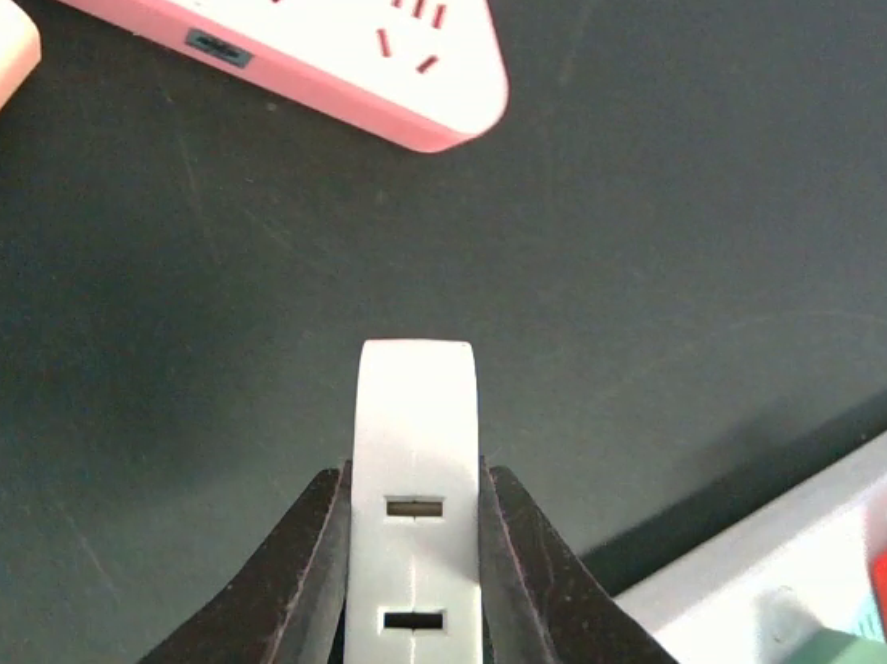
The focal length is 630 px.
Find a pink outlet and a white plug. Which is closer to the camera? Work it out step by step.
Pink outlet: at (339, 2), depth ~ 16.2 cm
White plug: at (414, 574), depth ~ 7.2 cm
Compare the depths: 7.2 < 16.2
Closer: white plug
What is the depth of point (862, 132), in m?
0.35
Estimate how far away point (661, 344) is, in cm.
24.6
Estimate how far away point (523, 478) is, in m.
0.20
